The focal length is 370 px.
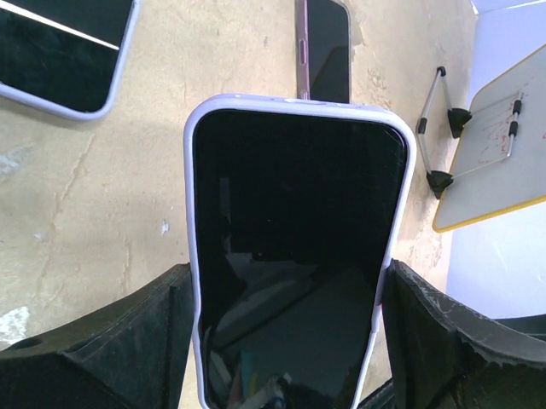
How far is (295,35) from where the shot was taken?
30.1 cm

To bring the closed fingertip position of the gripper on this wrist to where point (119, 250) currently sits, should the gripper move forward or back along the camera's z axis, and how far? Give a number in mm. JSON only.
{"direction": "forward", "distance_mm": 60}

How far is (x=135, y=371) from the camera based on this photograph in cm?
9.1

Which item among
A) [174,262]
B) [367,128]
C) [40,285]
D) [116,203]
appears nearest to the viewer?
[367,128]

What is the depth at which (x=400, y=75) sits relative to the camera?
46.8cm

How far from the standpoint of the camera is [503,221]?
71.5 cm

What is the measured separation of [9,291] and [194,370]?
12.5 cm

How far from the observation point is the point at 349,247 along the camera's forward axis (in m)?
0.129

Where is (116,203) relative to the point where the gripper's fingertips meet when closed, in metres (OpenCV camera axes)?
(-0.091, -0.027, 0.056)

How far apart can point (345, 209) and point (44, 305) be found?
0.498ft

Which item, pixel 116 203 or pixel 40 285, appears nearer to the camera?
pixel 40 285

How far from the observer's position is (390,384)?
531mm

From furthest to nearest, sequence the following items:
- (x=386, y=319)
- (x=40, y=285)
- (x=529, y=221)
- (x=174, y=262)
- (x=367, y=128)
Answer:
(x=529, y=221)
(x=174, y=262)
(x=40, y=285)
(x=386, y=319)
(x=367, y=128)

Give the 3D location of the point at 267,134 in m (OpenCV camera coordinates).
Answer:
(-0.001, -0.022, 0.114)

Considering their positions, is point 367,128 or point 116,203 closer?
point 367,128

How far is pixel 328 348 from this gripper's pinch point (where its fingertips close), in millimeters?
36

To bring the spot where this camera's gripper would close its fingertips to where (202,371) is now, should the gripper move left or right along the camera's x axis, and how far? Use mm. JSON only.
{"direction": "left", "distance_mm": 38}

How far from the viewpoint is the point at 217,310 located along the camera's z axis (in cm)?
14.1

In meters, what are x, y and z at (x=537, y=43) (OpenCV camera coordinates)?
(0.553, -0.338, 0.710)

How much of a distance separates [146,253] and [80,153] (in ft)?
0.212

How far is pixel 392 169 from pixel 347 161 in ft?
0.049

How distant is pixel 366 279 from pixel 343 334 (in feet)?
0.092

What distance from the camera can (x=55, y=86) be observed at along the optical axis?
0.167 m

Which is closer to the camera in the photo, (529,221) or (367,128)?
(367,128)

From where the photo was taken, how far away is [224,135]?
0.375 feet

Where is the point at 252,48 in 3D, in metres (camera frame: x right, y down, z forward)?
(-0.014, -0.112, 0.267)

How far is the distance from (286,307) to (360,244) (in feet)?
0.126
